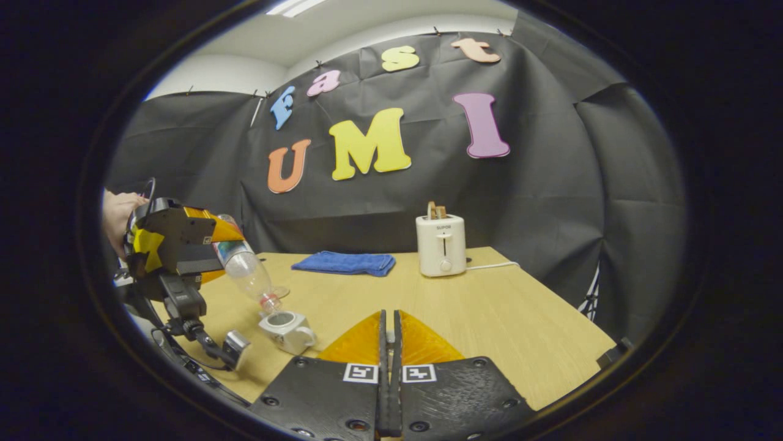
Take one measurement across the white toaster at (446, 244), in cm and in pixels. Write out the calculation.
Physical size ~ 12.2 cm
Edges: (418, 247), (465, 243)
Size in pixels = sqrt((465 - 418)**2 + (247 - 243)**2) = 47 px
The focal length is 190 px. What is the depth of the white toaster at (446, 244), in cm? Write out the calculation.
Depth = focal length * physical size / size in pixels = 190 * 12.2 / 47 = 49.3 cm
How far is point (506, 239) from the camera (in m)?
0.627
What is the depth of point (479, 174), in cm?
60.4
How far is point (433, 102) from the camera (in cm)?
62.5
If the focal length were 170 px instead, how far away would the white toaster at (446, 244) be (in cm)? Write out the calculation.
Depth = focal length * physical size / size in pixels = 170 * 12.2 / 47 = 44.1 cm
